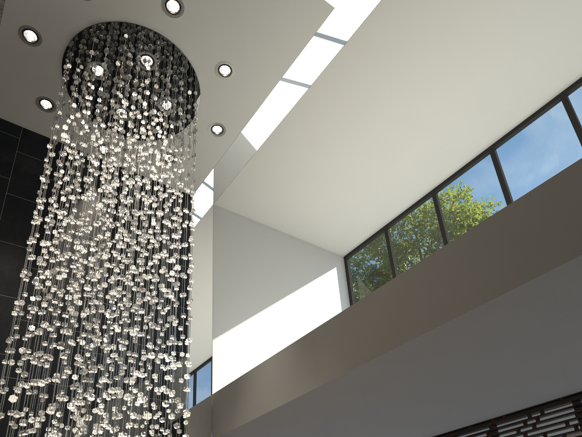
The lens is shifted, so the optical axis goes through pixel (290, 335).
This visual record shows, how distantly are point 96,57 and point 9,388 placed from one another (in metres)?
3.12

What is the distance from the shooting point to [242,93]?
501 centimetres

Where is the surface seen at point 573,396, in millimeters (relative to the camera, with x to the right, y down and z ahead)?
(2580, 547, 4480)

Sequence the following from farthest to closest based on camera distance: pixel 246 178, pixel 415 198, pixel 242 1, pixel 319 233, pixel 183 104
pixel 319 233 → pixel 415 198 → pixel 246 178 → pixel 183 104 → pixel 242 1

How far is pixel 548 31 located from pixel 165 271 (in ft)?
13.9

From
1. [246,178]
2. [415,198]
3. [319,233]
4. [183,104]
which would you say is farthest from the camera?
[319,233]

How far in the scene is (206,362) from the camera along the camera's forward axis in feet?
17.8

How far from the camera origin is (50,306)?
3.58m

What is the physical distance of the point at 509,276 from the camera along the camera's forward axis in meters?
2.69

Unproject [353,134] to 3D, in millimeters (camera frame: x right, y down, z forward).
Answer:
(708, -2293, 5575)

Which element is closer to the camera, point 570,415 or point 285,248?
point 570,415

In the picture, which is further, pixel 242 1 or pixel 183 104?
pixel 183 104

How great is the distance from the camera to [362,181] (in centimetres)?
626

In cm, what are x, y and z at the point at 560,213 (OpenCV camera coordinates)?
(139, -63, 253)

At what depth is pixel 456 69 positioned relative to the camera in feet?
16.1

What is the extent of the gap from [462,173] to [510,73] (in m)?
1.32

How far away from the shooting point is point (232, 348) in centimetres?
571

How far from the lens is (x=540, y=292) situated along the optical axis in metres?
2.71

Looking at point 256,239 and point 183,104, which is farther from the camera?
point 256,239

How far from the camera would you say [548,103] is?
5341 mm

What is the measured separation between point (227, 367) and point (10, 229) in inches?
100

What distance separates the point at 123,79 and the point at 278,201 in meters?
2.41

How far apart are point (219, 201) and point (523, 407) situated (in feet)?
14.3
